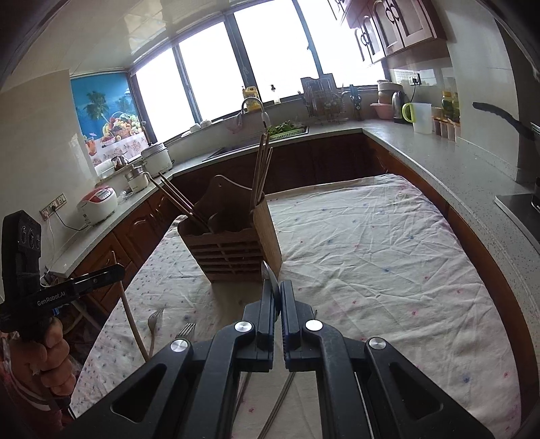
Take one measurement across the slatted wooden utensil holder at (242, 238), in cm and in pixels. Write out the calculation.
Real size: about 18.6 cm
Edge pixels: (211, 180), (241, 281)
Size in the image = sqrt((241 - 211)^2 + (281 - 180)^2) = 105 px
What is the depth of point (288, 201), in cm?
59.3
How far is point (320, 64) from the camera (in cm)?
141.0
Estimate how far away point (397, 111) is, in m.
1.028
